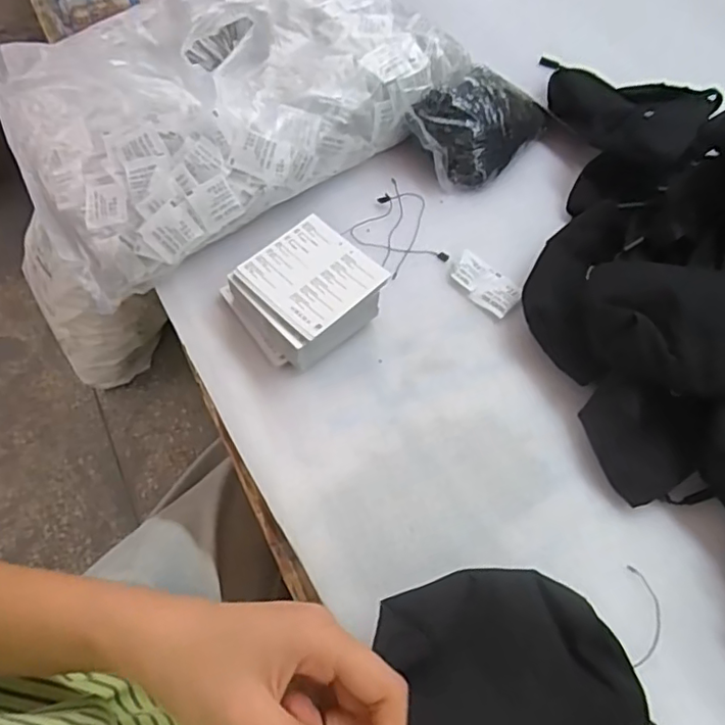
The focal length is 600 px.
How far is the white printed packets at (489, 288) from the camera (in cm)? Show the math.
Endpoints: (452, 262), (514, 306)
Actual size ≈ 7.1 cm
Size in pixels = sqrt((514 - 452)^2 + (306 - 262)^2) = 76 px
Depth = focal length * actual size / size in pixels = 600 * 7.1 / 76 = 56.1 cm
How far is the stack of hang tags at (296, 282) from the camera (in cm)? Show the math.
Endpoints: (267, 357), (386, 269)
Actual size ≈ 13.2 cm
Size in pixels = sqrt((386 - 267)^2 + (357 - 269)^2) = 148 px
Depth = focal length * actual size / size in pixels = 600 * 13.2 / 148 = 53.5 cm
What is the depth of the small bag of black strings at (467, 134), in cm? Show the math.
Endpoints: (440, 182), (527, 94)
Actual size ≈ 12.9 cm
Size in pixels = sqrt((527 - 440)^2 + (182 - 94)^2) = 124 px
Depth = focal length * actual size / size in pixels = 600 * 12.9 / 124 = 62.4 cm
